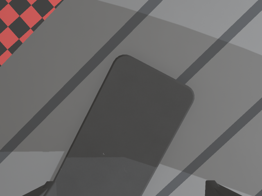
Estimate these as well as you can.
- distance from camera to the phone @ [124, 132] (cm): 17
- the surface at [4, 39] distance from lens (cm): 17
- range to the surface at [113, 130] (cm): 17
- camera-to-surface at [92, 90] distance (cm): 17
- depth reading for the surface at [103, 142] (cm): 17
